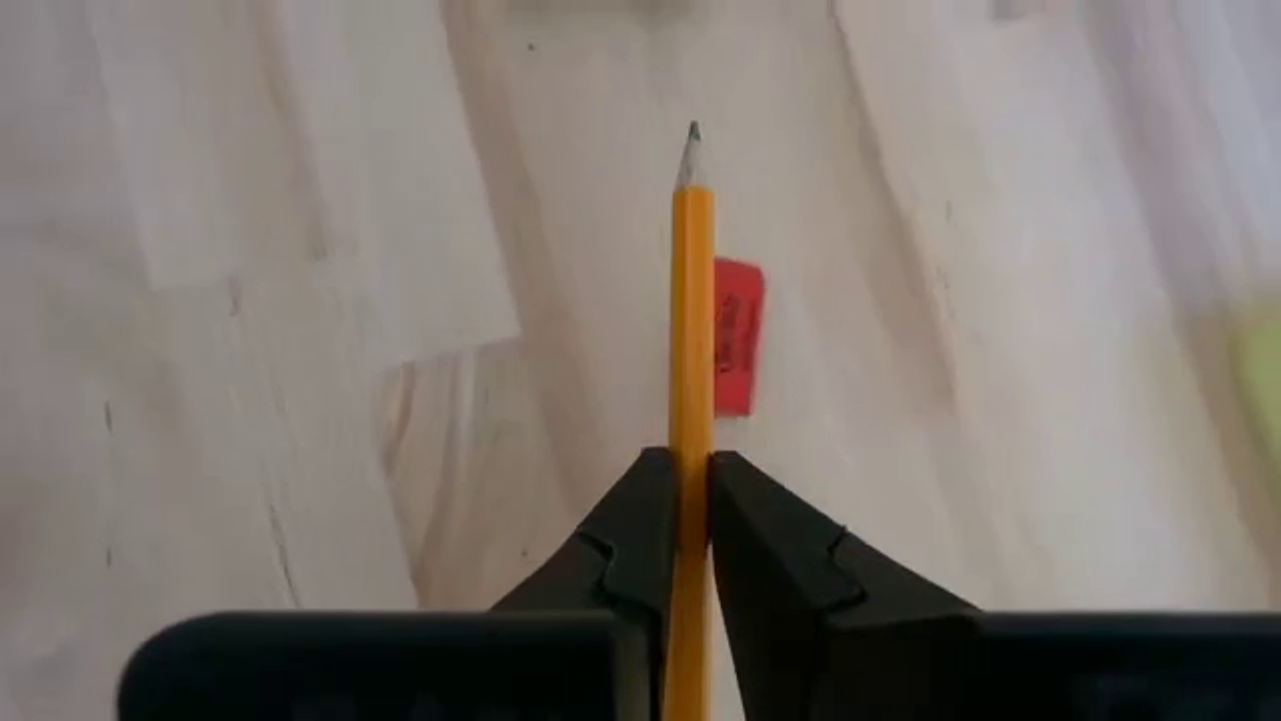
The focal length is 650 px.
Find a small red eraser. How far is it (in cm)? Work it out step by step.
Position in the image: (741, 279)
Edges: (739, 263), (739, 415)
Size in pixels = 415 - 263 = 152 px
Actual size ≈ 4.8 cm
Distance = focal length * actual size / size in pixels = 650 * 4.8 / 152 = 20.5 cm
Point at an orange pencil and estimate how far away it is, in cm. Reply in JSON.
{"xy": [691, 229], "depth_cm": 10.9}
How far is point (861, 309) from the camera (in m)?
0.215
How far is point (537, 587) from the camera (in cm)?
6.2
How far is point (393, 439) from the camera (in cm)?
17.4
